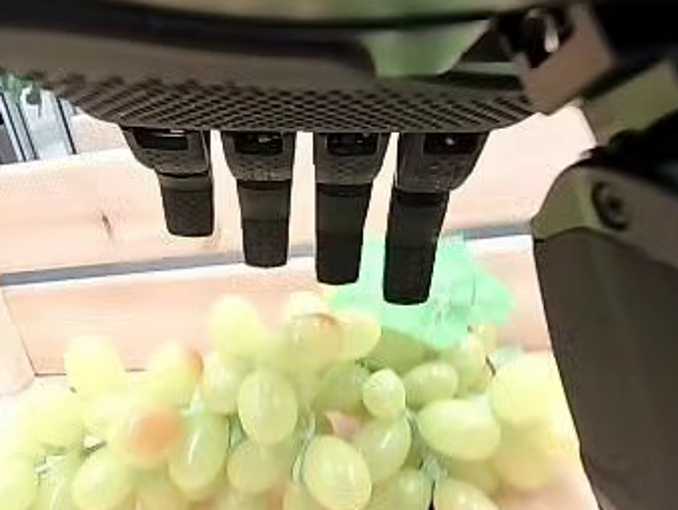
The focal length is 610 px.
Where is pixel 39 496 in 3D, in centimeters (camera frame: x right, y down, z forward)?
(-11.2, 9.0, 21.1)

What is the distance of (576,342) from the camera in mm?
76

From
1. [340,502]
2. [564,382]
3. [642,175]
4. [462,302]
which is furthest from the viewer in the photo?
[462,302]

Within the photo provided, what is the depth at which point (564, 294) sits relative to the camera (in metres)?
0.075

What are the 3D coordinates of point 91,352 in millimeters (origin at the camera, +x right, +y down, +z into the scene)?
(-104, 41, 246)

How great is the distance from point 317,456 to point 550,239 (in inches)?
5.52

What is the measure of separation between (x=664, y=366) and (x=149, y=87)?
65 mm

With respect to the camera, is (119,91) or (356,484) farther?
(356,484)

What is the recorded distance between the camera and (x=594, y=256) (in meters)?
0.068

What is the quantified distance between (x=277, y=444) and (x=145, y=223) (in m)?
0.177

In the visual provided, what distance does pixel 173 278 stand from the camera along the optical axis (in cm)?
34.0

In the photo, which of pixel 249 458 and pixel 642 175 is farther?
pixel 249 458

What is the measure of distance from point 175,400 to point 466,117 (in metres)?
0.169

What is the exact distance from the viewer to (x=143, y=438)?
207 millimetres

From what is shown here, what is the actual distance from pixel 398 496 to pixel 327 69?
0.552 ft

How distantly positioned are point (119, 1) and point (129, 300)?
0.315 meters

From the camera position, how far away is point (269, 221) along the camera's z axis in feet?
0.519

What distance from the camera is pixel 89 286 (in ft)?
1.153

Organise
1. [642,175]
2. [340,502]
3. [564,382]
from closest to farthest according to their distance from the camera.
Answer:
[642,175] < [564,382] < [340,502]

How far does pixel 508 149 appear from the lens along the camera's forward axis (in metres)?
0.288

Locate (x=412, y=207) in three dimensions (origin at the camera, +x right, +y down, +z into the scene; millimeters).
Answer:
(17, -11, 149)

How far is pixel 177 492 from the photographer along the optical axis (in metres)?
0.219

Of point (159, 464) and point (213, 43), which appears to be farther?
point (159, 464)
